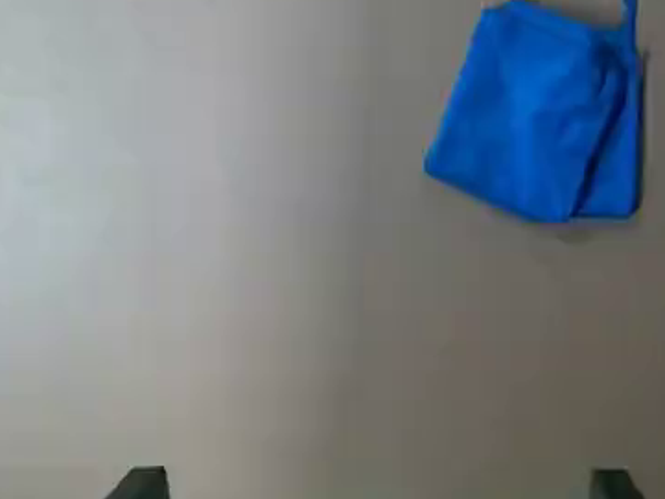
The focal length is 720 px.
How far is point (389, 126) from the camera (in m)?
0.553
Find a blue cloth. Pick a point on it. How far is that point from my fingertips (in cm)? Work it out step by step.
Where the fingertips would meet: pixel (385, 475), depth ≈ 15.6 cm
Blue cloth: pixel (538, 139), depth ≈ 53.4 cm
Forward = object depth − fingertip depth = 53.4 − 15.6 = 37.8 cm
Right of the fingertips ≈ 9.4 cm
Down from the fingertips ≈ -12.0 cm
Distance = √(forward² + right² + down²) = √(37.8² + 9.4² + (-12.0)²) = 40.8 cm
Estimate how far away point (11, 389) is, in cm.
61.0
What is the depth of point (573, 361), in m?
0.606
